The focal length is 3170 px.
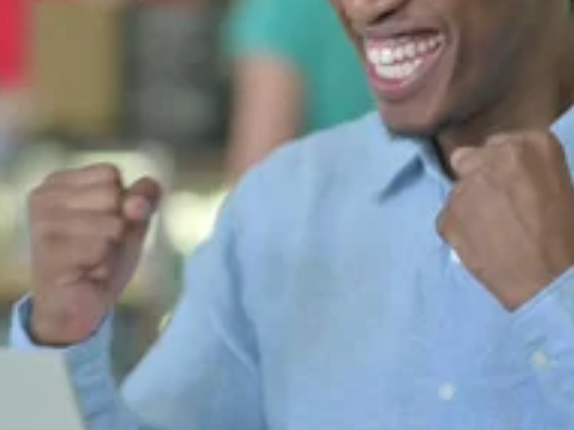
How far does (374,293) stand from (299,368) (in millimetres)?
74

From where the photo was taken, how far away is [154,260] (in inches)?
205

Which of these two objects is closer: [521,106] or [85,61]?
[521,106]

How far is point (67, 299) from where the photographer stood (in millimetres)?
2011

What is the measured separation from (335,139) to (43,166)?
3823 mm

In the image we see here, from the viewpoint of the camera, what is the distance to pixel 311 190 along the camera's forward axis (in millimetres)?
2208

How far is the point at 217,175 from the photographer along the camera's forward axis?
6961mm

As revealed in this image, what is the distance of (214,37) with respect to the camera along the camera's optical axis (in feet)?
22.2

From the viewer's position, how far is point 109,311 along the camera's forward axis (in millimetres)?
2048

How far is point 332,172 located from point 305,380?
0.15m

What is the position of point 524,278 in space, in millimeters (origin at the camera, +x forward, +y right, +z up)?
(1802, 134, -36)

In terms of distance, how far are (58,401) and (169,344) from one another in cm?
72

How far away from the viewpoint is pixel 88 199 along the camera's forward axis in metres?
1.99

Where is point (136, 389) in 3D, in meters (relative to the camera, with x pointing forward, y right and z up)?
(2.26, -0.11, -0.12)

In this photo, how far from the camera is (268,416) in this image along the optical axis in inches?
87.3

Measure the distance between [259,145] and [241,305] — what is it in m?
2.07

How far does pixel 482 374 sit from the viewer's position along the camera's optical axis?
2.06 metres

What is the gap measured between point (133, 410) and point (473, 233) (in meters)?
0.48

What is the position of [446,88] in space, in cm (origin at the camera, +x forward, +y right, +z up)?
(198, 10, 8)
